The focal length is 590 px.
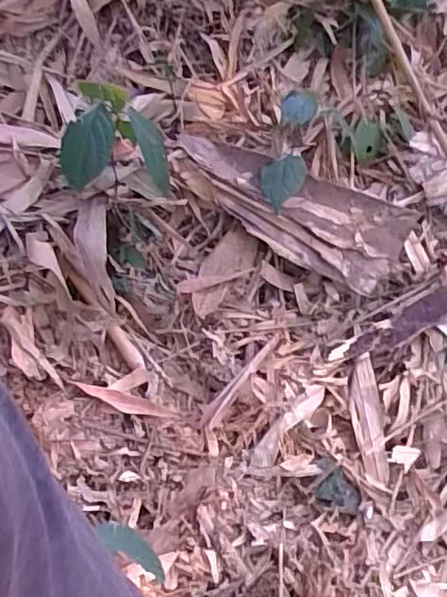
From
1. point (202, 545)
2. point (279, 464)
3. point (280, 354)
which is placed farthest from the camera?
point (280, 354)

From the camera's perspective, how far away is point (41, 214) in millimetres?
758

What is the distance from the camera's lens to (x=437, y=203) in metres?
1.003

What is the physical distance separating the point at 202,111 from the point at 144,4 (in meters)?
0.206

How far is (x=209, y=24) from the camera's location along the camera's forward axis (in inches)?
40.47

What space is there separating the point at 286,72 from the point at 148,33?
0.255 m

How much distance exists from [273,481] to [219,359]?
18.0 cm

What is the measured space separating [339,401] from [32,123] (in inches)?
23.06

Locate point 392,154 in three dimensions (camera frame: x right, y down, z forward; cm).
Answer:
(30.2, -25.7, 107.2)

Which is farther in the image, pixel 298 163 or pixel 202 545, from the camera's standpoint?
pixel 298 163

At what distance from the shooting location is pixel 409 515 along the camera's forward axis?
29.45 inches

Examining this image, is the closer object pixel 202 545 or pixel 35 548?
pixel 35 548

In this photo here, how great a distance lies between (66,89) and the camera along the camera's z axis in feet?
2.980

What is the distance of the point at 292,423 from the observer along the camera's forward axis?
2.623 ft

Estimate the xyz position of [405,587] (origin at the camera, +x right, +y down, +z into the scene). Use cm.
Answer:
(21.9, 34.7, 69.7)

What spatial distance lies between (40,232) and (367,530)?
1.855ft

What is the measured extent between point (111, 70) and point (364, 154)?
17.37 inches

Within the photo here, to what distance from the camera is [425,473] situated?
0.770 metres

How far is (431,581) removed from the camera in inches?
27.59

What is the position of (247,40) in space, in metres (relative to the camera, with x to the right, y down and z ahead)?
(0.041, -0.448, 1.049)

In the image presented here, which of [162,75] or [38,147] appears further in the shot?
[162,75]

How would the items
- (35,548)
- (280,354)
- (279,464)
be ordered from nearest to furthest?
(35,548) → (279,464) → (280,354)

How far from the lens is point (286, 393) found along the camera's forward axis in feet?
2.658
